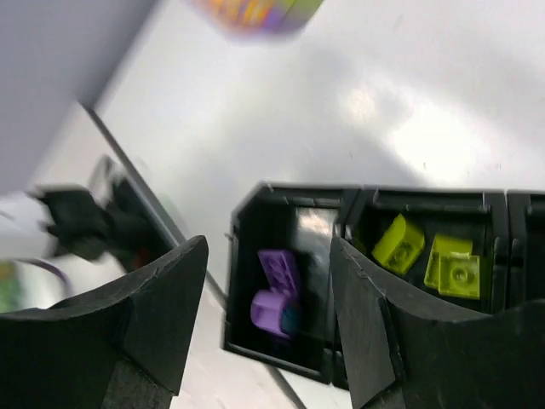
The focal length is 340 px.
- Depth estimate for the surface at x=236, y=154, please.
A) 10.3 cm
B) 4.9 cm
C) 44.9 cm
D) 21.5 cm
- C
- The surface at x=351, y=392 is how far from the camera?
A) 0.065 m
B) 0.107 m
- B
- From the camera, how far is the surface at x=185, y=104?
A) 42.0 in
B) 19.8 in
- B
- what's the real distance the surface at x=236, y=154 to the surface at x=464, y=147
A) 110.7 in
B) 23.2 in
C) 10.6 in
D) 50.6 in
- C
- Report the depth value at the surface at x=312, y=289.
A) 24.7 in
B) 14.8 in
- B
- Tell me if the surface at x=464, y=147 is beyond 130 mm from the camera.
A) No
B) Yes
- B
